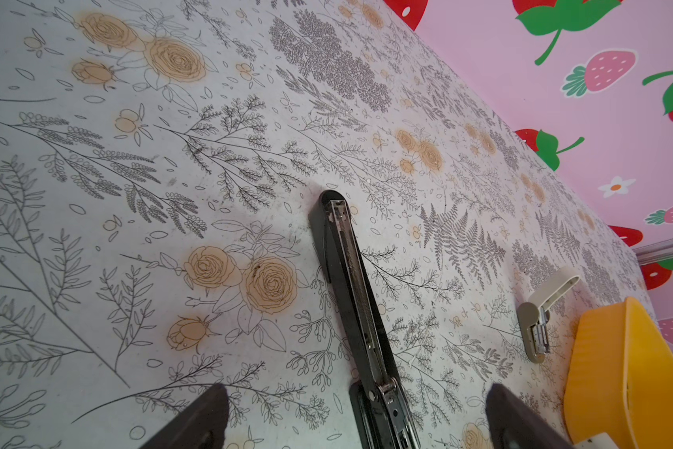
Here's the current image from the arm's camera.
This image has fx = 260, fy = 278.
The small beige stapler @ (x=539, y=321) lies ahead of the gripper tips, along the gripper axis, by 185 mm.
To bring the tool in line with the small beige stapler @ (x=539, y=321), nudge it right.
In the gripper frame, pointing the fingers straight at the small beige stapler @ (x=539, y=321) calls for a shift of 222 mm right and 134 mm down.
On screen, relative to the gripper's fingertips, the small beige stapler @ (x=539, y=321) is higher.
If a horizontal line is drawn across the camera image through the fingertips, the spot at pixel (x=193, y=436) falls below it.
